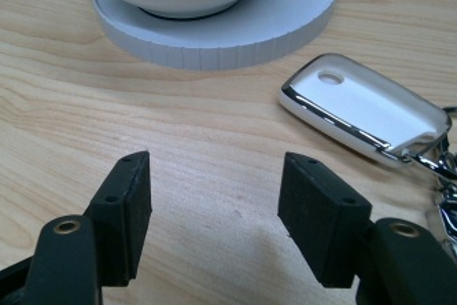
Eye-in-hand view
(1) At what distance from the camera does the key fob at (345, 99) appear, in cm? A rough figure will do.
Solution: 14 cm
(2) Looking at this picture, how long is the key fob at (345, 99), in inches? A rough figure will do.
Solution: 3 in
